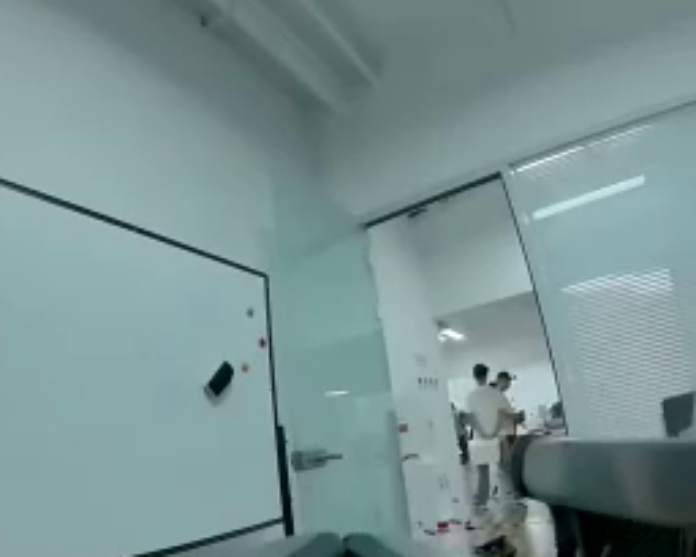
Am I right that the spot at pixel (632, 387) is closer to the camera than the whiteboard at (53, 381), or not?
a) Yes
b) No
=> b
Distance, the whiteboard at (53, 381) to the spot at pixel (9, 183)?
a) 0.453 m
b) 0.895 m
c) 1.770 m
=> a
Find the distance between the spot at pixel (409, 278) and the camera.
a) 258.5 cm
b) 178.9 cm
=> a
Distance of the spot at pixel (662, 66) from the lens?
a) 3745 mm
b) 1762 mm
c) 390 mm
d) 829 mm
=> b
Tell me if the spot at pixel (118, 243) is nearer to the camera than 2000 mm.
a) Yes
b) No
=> a
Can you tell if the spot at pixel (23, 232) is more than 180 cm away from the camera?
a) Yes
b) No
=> b
